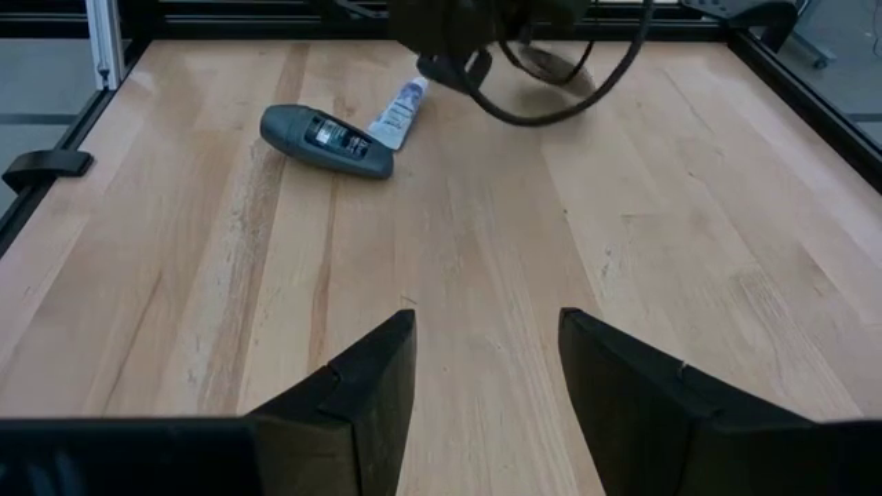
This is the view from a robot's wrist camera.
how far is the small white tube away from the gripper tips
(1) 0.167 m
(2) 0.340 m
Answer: 2
